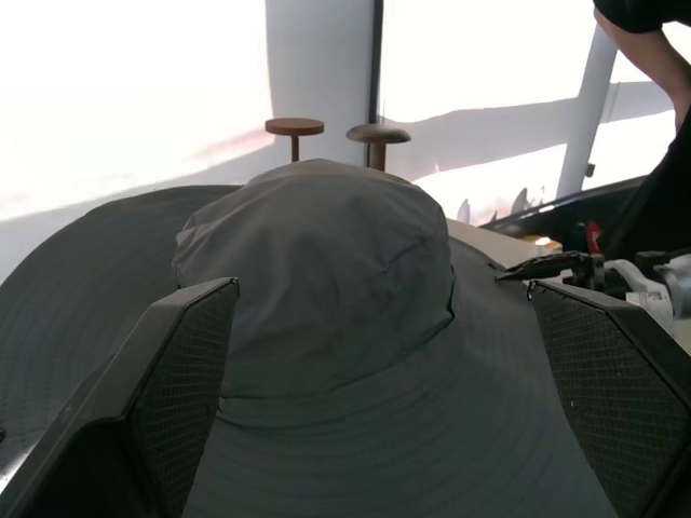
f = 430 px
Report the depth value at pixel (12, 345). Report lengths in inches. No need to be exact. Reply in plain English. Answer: Roughly 7 inches from the viewpoint.
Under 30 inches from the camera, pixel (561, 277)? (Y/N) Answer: Y.
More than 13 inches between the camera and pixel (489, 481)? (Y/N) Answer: N.
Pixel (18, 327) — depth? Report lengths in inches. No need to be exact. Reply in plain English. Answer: Depth: 7 inches.
